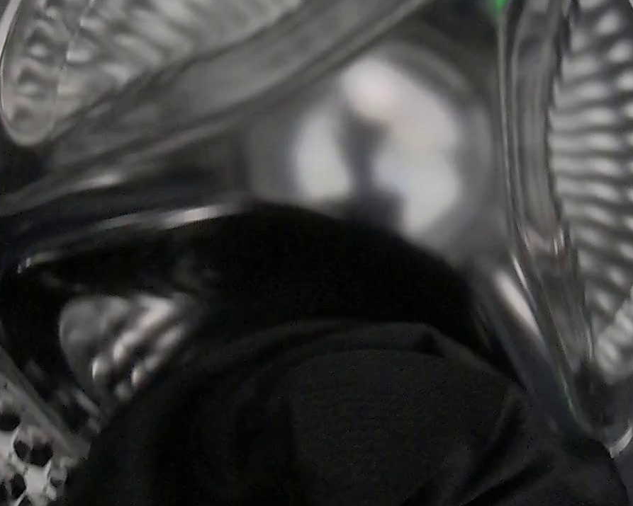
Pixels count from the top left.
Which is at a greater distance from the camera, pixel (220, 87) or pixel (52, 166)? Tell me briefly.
Pixel (52, 166), I'd say.
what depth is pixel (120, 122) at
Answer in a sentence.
It's about 16.0 cm away.
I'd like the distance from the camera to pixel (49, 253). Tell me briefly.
17.8 cm, roughly.
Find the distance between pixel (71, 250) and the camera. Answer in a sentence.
It's roughly 17.7 cm from the lens.
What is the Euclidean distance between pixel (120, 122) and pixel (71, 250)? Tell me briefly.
~7.0 cm
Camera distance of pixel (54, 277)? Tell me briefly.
Roughly 18.5 cm from the viewpoint.
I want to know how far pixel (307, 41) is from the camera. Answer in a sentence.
The camera is 13.4 cm from pixel (307, 41).
